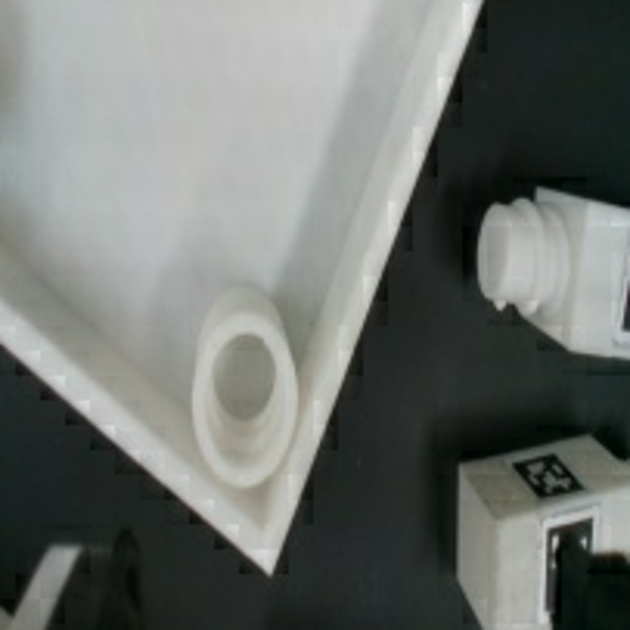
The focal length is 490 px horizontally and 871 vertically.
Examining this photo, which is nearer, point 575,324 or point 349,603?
point 575,324

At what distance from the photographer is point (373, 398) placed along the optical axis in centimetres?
19.6

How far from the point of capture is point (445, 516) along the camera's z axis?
209 millimetres

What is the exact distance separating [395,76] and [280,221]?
0.051 meters

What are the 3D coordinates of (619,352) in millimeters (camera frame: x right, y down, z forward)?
(112, 8, 181)

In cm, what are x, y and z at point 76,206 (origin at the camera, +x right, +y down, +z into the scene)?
(-7.9, -2.0, 16.4)

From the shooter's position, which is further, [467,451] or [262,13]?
[467,451]

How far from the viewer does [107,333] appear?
17.1 centimetres

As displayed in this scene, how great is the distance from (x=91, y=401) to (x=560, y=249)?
0.161 m

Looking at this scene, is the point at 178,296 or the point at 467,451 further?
the point at 467,451

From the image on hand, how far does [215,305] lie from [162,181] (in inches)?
1.17

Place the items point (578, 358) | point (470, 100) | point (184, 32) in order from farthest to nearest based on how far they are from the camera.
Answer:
point (578, 358), point (470, 100), point (184, 32)

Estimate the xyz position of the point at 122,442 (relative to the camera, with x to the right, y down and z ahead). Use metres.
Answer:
(-0.059, 0.022, 0.150)

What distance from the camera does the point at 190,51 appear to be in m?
0.165

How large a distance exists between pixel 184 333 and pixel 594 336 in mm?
148

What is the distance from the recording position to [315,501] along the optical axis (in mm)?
196

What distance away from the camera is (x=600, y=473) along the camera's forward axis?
19.8 cm

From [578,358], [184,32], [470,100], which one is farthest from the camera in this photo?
[578,358]

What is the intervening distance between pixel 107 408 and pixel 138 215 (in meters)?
0.040

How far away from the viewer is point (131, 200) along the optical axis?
16.7 cm

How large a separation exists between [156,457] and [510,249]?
12.6 cm

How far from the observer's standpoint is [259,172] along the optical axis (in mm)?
174

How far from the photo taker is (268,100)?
0.563 feet
